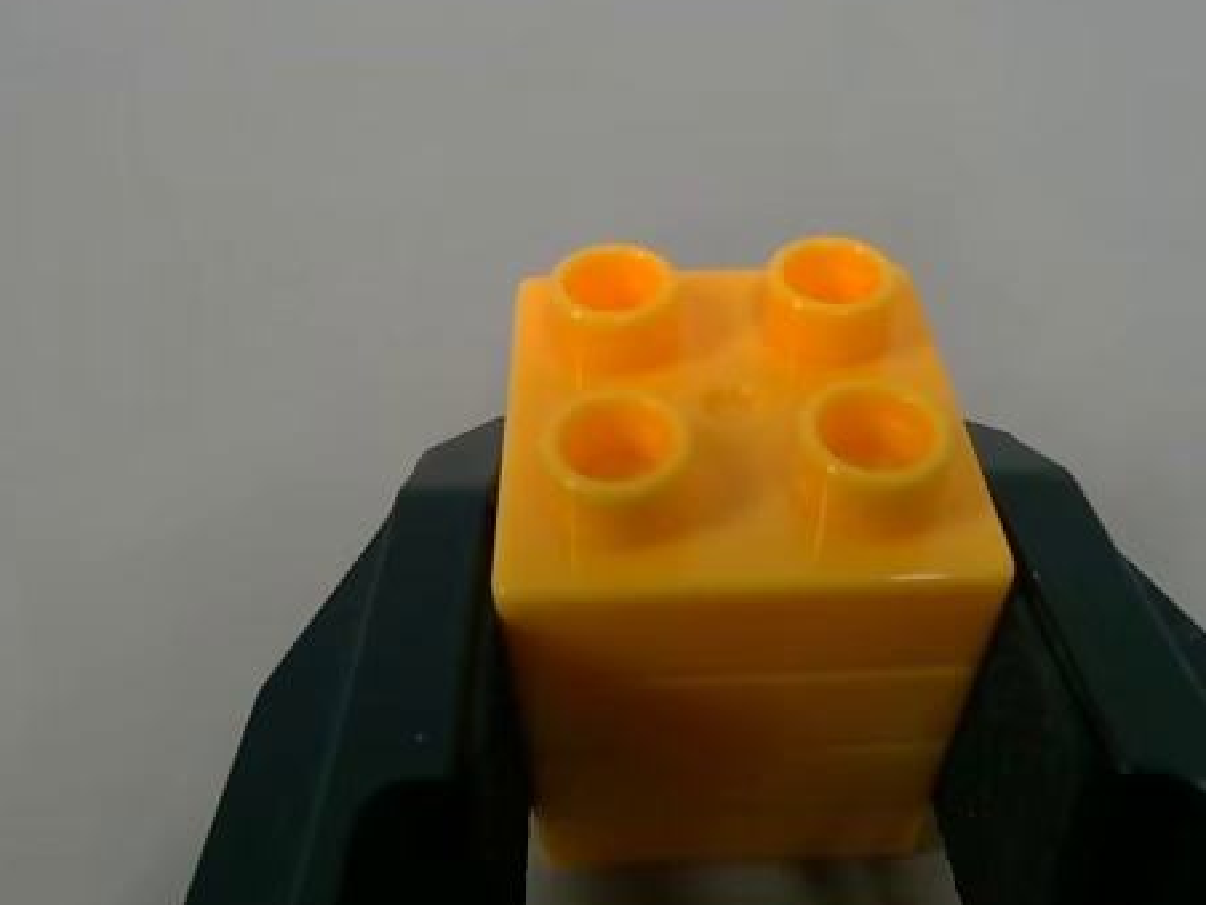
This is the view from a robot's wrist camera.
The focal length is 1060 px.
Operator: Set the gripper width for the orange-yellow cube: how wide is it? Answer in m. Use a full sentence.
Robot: From the image, the width of the orange-yellow cube is estimated at 0.032 meters.
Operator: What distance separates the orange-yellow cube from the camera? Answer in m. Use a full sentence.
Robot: The camera is separated from the orange-yellow cube by 0.064 meters.
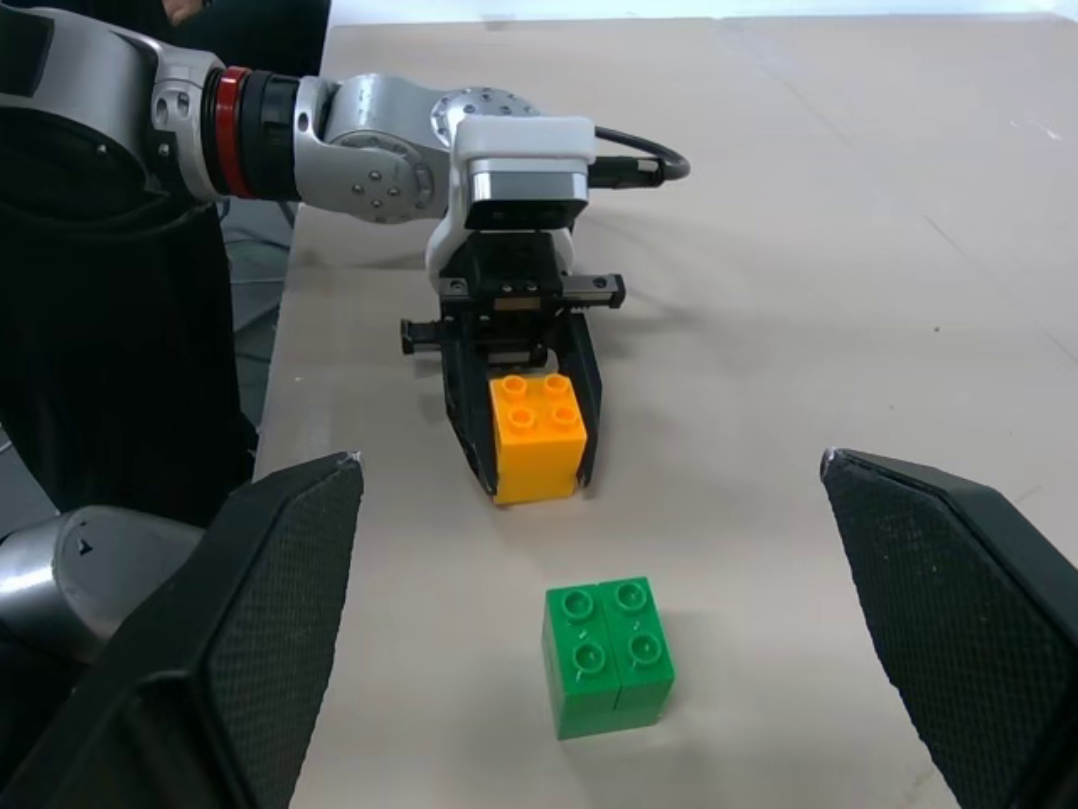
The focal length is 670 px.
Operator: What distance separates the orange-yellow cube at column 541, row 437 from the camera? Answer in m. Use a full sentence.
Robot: The camera is separated from the orange-yellow cube at column 541, row 437 by 0.231 meters.
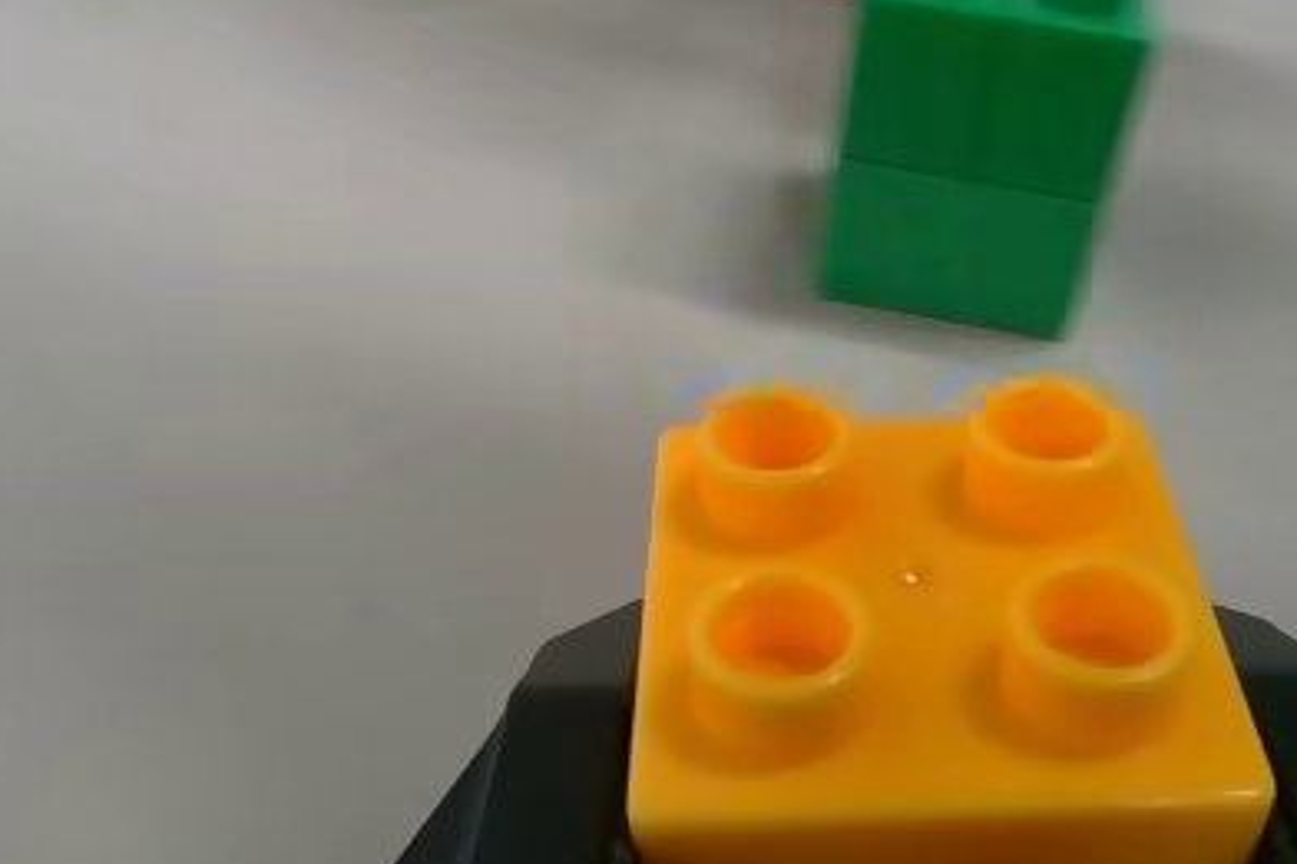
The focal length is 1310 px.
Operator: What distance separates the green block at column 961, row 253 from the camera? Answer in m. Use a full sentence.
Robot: The camera is separated from the green block at column 961, row 253 by 0.149 meters.
